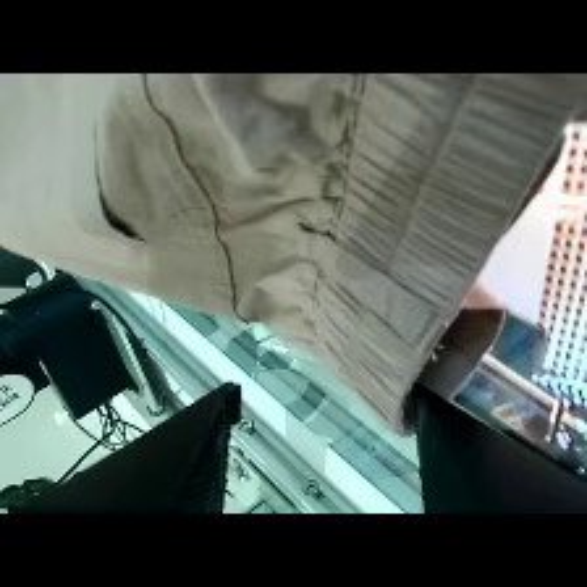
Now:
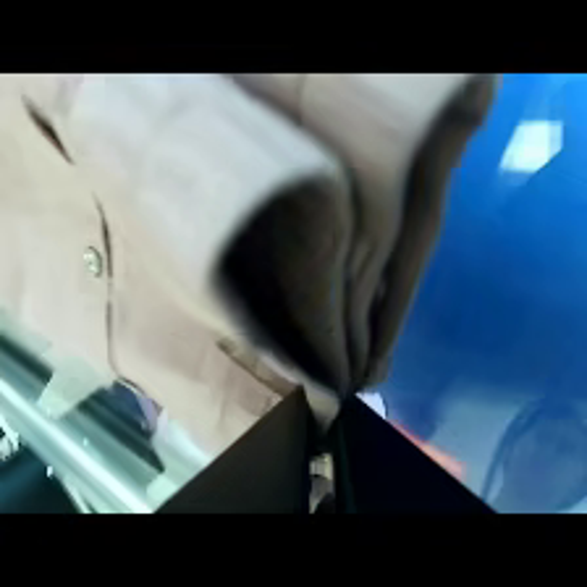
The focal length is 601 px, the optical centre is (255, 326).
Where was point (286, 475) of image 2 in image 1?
on the gripper
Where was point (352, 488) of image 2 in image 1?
on the gripper
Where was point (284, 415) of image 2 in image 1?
on the gripper
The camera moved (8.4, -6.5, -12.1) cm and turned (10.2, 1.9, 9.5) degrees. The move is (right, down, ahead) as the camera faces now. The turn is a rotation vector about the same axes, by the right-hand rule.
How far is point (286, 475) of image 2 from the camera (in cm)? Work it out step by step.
In image 1: it moves with the camera, so can't triangulate
Depth ~ 10.9 cm
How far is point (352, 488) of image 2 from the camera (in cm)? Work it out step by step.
In image 1: it moves with the camera, so can't triangulate
Depth ~ 11.1 cm
